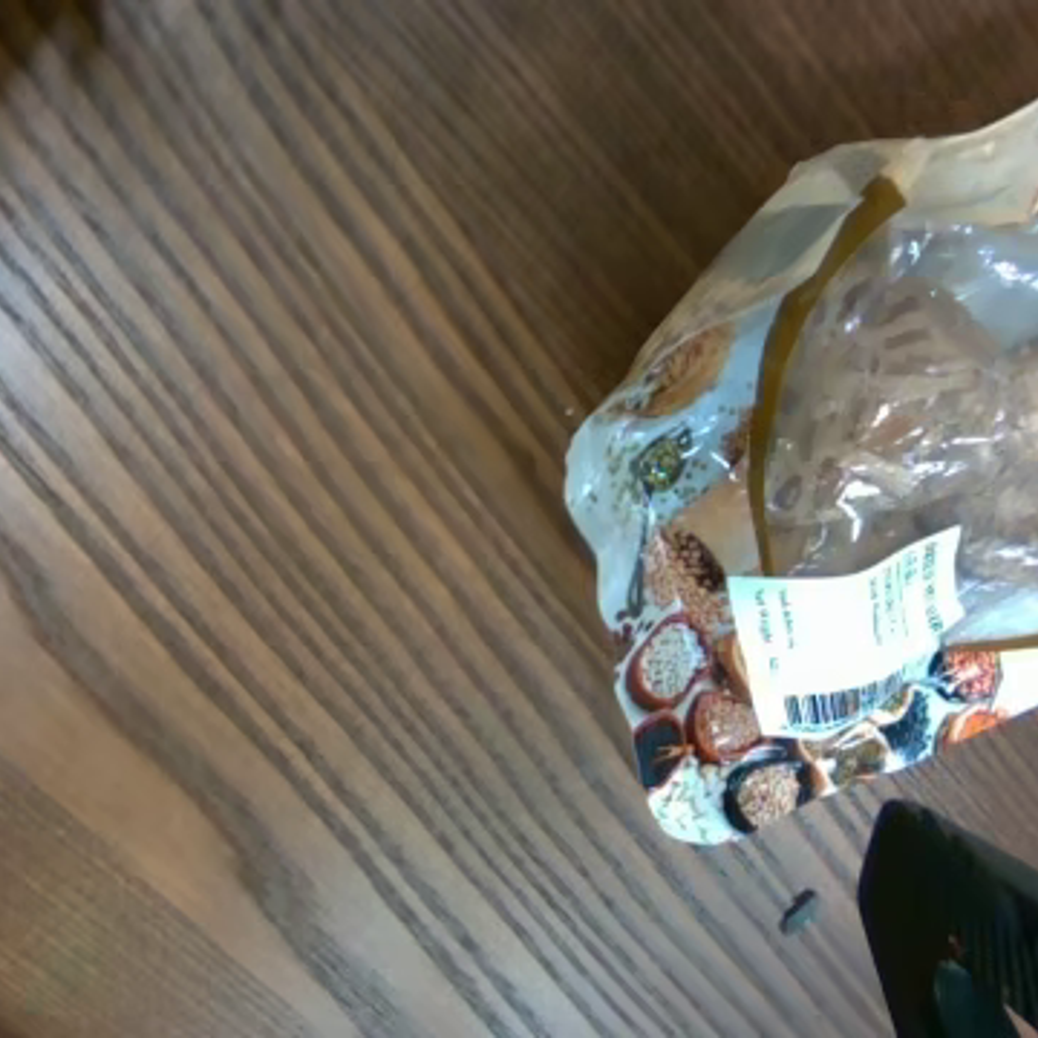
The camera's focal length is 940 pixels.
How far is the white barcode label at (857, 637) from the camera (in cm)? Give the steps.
True span ≈ 3.9 cm
Edge pixels: (746, 662), (960, 615)
Apparent span = √((960 − 746)² + (662 − 615)²) = 219 px
Distance from the camera = focal length × true span ÷ apparent span = 940 × 3.9 ÷ 219 = 16.7 cm
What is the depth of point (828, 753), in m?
0.200
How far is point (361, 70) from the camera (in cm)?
16.2
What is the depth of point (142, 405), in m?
0.184
